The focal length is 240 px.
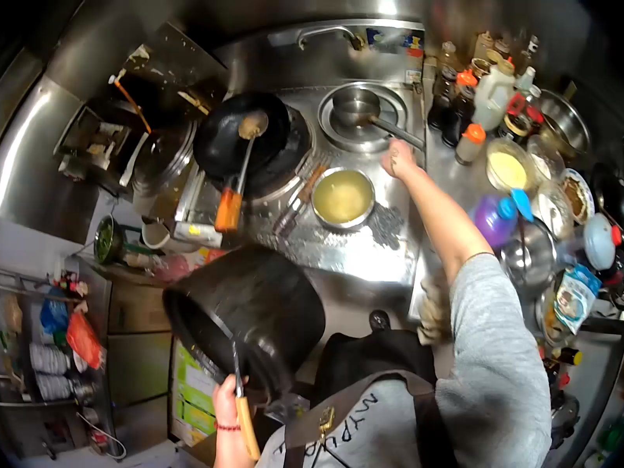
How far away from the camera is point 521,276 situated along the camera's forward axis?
0.468 meters

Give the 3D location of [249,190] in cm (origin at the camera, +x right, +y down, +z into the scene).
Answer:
(-20.7, -14.8, 78.0)

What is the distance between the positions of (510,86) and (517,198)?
43.8 centimetres

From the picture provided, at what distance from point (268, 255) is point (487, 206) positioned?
40.3 cm

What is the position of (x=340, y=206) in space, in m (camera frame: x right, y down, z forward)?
(0.083, -0.080, 0.688)

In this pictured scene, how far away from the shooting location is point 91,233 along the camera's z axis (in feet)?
4.698

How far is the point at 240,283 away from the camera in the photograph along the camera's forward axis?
10.22 inches

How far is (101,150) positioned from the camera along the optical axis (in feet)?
3.410

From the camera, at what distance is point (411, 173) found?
0.420m

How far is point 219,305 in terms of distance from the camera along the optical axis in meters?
0.228

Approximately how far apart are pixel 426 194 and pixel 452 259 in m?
0.125

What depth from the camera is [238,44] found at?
860 mm

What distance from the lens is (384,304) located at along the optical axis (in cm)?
162.1

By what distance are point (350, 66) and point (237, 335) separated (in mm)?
1137

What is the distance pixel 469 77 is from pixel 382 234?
53.1 cm

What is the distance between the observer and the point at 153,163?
45.46 inches

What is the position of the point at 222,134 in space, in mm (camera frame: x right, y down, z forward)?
(-345, -391, 836)
